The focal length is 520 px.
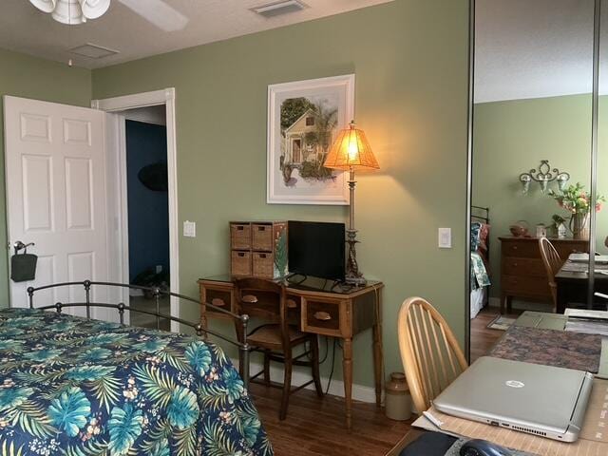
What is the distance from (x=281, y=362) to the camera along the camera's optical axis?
11.9 feet

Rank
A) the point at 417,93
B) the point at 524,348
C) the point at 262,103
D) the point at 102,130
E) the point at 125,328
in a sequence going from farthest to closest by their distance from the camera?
1. the point at 102,130
2. the point at 262,103
3. the point at 417,93
4. the point at 125,328
5. the point at 524,348

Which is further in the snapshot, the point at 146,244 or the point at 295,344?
the point at 146,244

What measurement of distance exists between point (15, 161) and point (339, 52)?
2.56 meters

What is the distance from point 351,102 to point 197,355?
1.95 m

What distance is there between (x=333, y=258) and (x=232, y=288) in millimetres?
712

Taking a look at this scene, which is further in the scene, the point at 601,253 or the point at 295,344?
the point at 295,344

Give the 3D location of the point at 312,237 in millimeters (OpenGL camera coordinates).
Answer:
(50, -56, -3264)

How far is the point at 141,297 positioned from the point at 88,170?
2542mm

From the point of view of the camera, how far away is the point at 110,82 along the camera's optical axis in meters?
4.53

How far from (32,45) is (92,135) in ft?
2.69

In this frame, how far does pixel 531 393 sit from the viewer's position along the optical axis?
1122 mm

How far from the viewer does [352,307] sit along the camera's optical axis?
9.53 feet

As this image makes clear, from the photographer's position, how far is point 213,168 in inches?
155

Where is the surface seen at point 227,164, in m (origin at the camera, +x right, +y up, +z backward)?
(-0.57, 0.47, -3.88)

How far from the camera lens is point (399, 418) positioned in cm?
302

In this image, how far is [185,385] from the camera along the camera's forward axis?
1.85 metres

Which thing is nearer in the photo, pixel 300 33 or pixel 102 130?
pixel 300 33

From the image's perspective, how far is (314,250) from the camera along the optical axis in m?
3.24

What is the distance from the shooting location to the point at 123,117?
4.74 metres

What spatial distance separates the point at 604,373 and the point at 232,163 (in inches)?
117

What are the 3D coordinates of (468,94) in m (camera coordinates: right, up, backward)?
(0.92, 0.74, -2.91)

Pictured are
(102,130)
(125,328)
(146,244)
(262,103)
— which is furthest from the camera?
(146,244)
